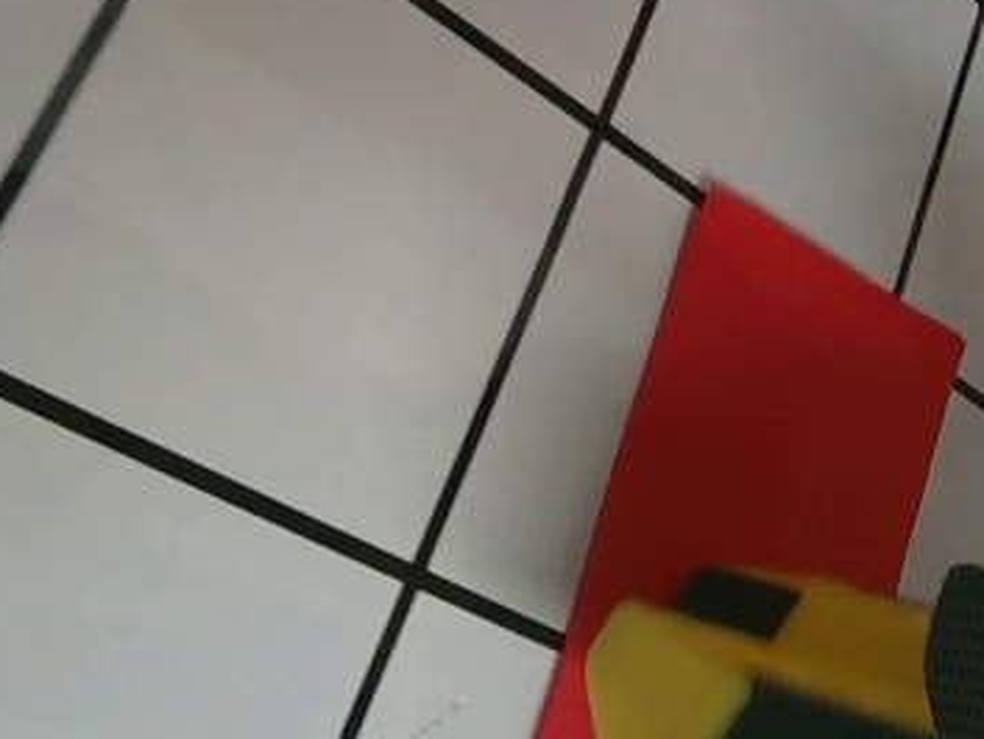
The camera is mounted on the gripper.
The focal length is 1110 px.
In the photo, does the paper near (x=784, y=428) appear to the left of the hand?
nope
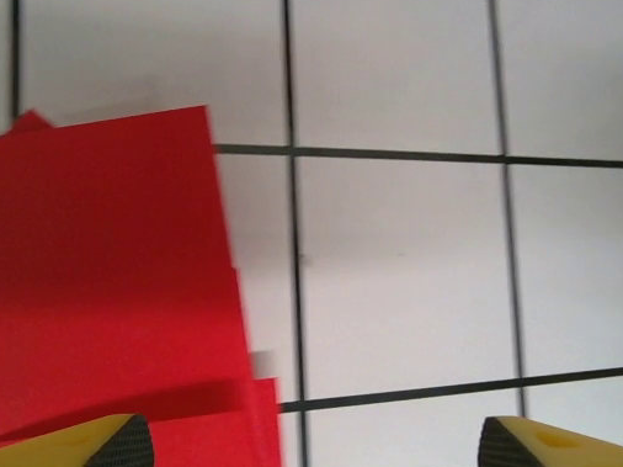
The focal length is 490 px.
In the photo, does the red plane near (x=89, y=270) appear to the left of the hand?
yep
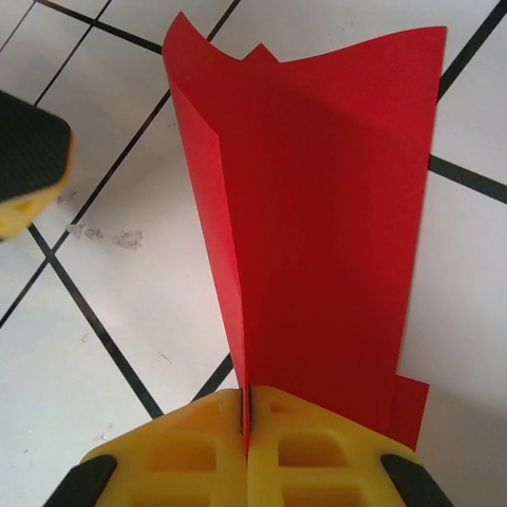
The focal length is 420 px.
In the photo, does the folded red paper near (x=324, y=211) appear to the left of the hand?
nope
